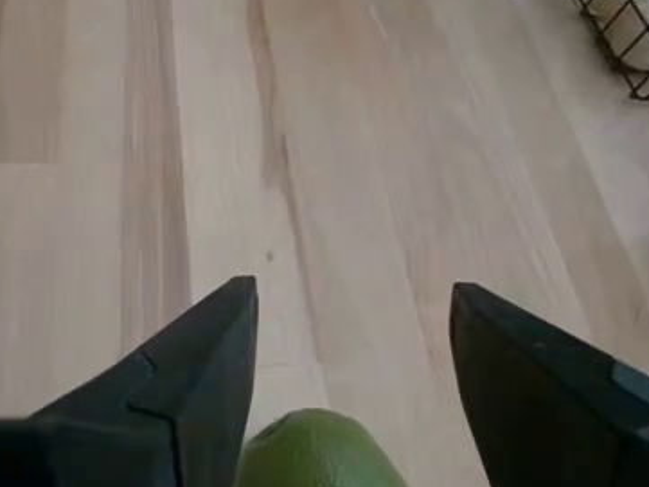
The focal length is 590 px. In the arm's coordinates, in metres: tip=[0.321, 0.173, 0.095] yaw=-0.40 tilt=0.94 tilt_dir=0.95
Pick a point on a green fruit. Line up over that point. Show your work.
Green fruit: at (320, 477)
Going straight down, the gripper lands at: (244, 417)
Offset right in the picture ≈ 0.014 m
Offset up in the picture ≈ -0.022 m
Picture right, in the arm's axes = (cos(yaw), sin(yaw)) = (cos(-0.40), sin(-0.40)) = (0.921, -0.389)
Picture up, in the arm's axes = (-sin(yaw), cos(yaw)) = (0.389, 0.921)
Move = offset right * picture right + offset up * picture up = 0.014 * (0.921, -0.389) + (-0.022) * (0.389, 0.921) = (0.004, -0.026) m
Goal = tip + move = (0.321, 0.173) + (0.004, -0.026) = (0.325, 0.147) m
Length of the move = sqrt(0.004^2 + (-0.026)^2) = 0.026 m
Lined up before the move (within 0.02 m)? 0.026 >= 0.02, so no
